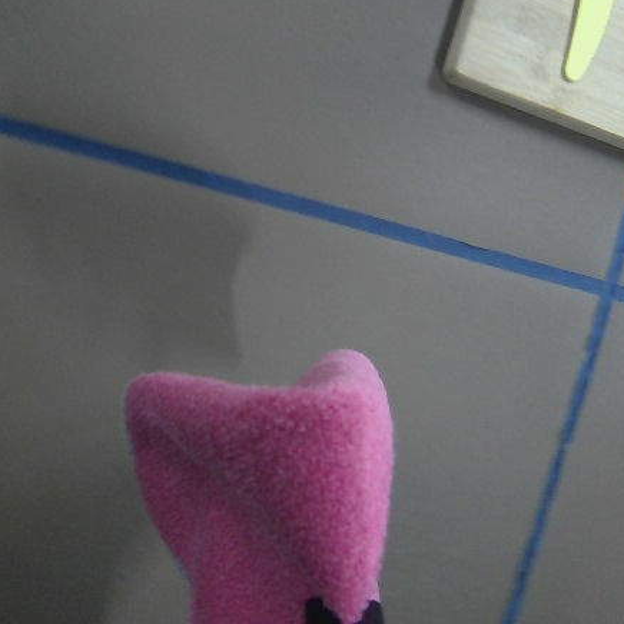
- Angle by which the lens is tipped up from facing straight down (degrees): 15
